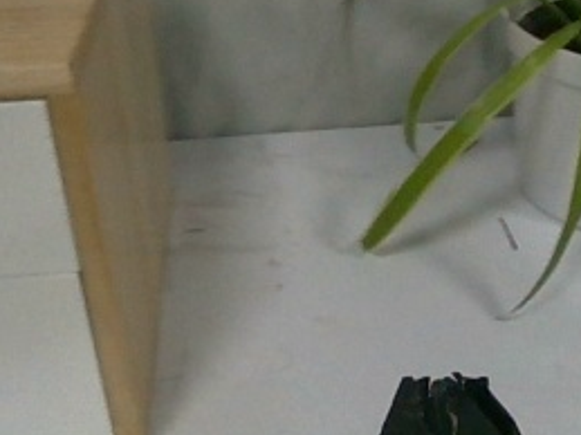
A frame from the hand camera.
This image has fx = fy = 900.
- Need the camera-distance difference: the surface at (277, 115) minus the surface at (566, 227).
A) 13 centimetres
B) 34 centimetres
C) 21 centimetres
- C)
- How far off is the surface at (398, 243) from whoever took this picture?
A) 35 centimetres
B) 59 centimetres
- B)
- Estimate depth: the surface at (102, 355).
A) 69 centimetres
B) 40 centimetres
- B)
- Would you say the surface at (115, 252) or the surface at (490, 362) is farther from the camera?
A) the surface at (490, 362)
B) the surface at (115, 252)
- A)
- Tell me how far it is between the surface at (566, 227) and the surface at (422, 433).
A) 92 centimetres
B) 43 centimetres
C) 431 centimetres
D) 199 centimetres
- B)
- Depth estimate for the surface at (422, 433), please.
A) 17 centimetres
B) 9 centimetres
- B)
